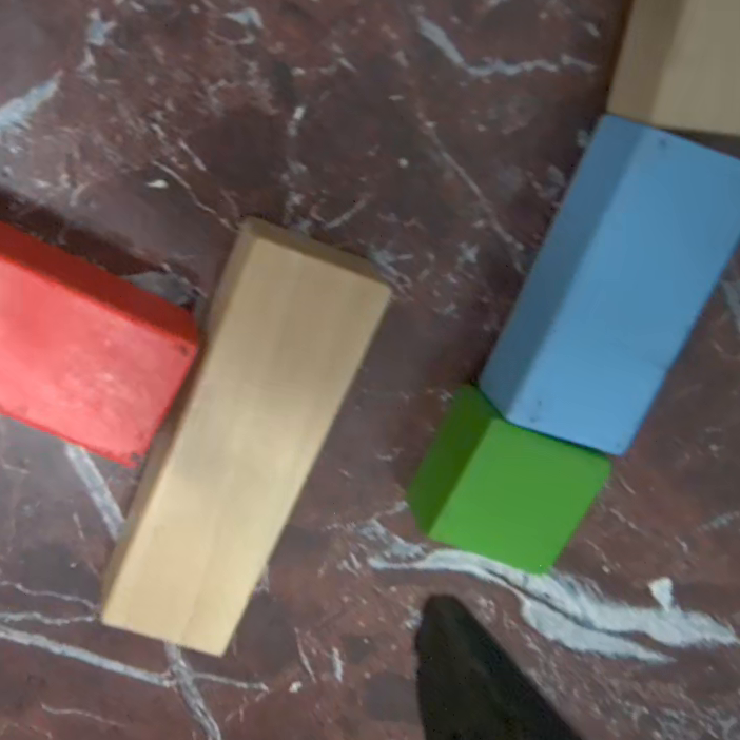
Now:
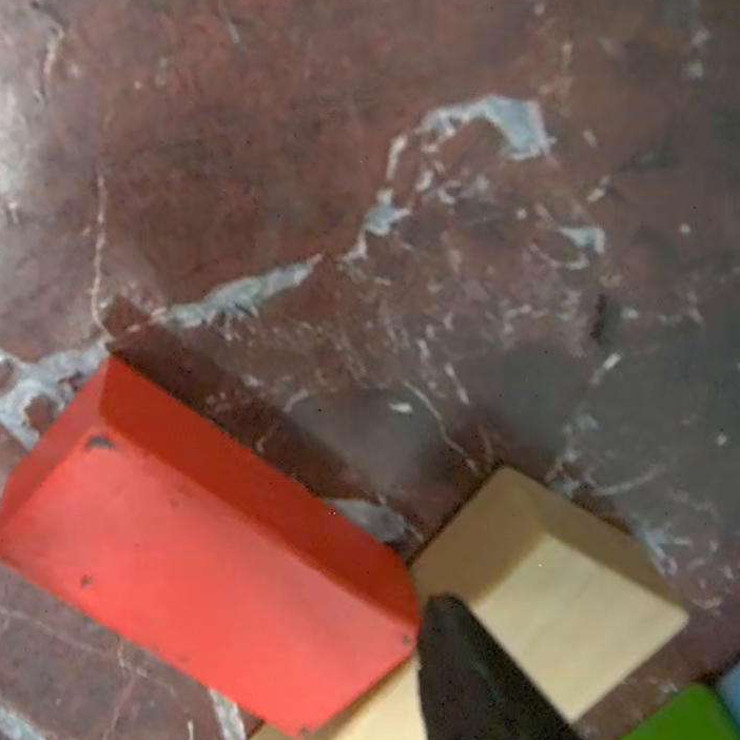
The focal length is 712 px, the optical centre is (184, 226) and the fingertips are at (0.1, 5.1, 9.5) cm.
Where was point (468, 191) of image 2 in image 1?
out of view
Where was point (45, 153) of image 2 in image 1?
out of view
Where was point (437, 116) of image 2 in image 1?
out of view
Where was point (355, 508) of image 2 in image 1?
[149, 279]
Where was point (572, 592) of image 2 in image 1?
[295, 282]
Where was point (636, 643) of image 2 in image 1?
[360, 322]
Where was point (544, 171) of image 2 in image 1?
out of view
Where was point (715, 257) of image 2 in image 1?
[343, 15]
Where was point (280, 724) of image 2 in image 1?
[117, 456]
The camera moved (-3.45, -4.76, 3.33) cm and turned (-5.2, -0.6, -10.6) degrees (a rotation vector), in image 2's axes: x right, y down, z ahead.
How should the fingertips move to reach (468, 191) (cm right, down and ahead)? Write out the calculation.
Match in image 1: out of view, so can't triangulate
Depth by eye ≈ 9.6 cm
Right of the camera = (x − centre x) × depth ÷ focal length = (468 − 184) × 9.6 ÷ 712 = 3.8 cm
Down from the camera = (y − centre y) × depth ÷ focal length = (191 − 226) × 9.6 ÷ 712 = -0.5 cm
From the fingertips = (right, down, depth) − fingertips = (3.8, -0.5, 9.6) − (0.1, 5.1, 9.5) = (3.7, -5.6, 0.1) cm
Is that point where the fingertips would close? no
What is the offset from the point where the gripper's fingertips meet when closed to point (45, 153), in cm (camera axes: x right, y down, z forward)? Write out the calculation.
Match in image 1: out of view, so can't triangulate
Depth by eye ≈ 9.5 cm
Right of the camera = (x − centre x) × depth ÷ focal length = (45 − 184) × 9.5 ÷ 712 = -1.9 cm
Down from the camera = (y − centre y) × depth ÷ focal length = (153 − 226) × 9.5 ÷ 712 = -1.0 cm
From the fingertips = (right, down, depth) − fingertips = (-1.9, -1.0, 9.5) − (0.1, 5.1, 9.5) = (-2.0, -6.1, 0.0) cm
Is that point where the fingertips would close? no
